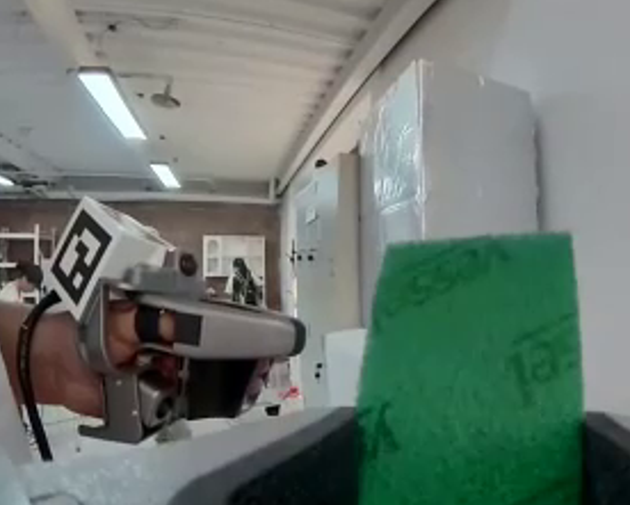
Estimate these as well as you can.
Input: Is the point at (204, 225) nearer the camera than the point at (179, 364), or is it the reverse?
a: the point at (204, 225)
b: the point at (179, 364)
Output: b: the point at (179, 364)
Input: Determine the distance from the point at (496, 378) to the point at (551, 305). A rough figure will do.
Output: 3 cm
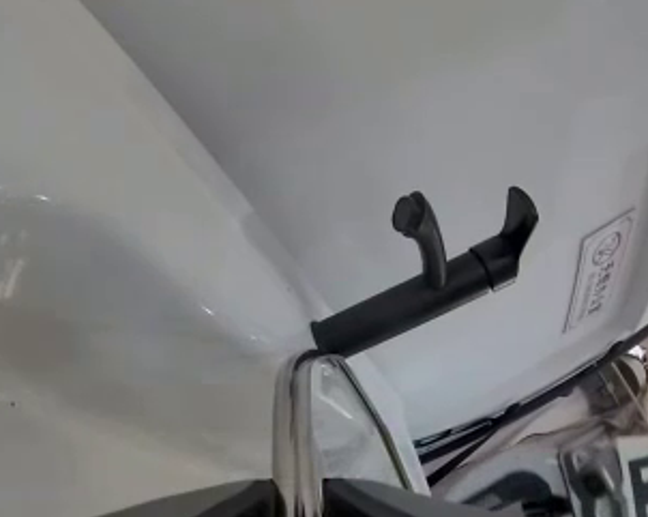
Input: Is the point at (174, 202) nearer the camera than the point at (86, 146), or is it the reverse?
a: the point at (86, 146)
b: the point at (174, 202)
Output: a: the point at (86, 146)
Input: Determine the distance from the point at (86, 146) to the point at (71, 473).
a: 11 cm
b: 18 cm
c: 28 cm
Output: b: 18 cm
